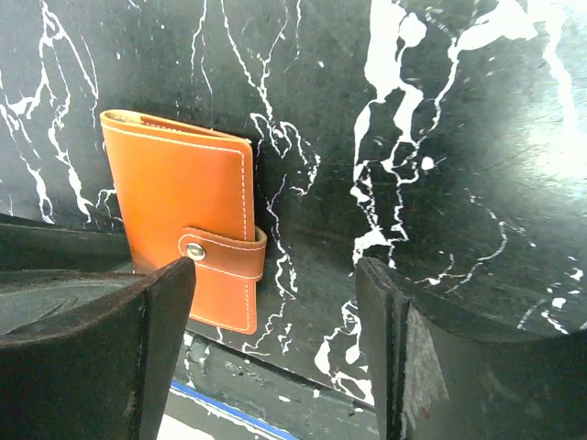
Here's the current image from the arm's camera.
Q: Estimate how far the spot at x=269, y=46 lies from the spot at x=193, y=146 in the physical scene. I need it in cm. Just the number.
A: 4.7
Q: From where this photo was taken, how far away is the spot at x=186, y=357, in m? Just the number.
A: 0.260
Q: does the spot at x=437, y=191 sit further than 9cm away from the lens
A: Yes
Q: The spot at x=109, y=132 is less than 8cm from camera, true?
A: No
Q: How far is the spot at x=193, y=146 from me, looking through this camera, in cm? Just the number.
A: 14.1
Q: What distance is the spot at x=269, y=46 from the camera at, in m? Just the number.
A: 0.129
